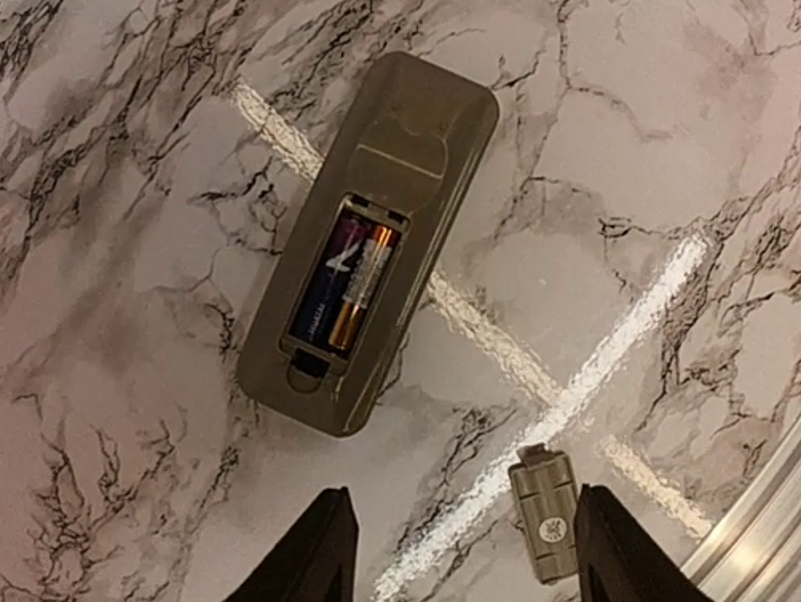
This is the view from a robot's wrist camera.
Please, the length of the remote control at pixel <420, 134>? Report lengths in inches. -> Estimated 5.1 in.
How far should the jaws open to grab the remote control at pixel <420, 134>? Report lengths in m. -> My estimate is 0.048 m.
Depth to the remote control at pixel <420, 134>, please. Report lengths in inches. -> Roughly 6.9 in from the viewpoint.
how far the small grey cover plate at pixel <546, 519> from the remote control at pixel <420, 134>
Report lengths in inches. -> Straight line: 6.0 in.
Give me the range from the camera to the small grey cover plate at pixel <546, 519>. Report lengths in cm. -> Estimated at 18.8 cm.
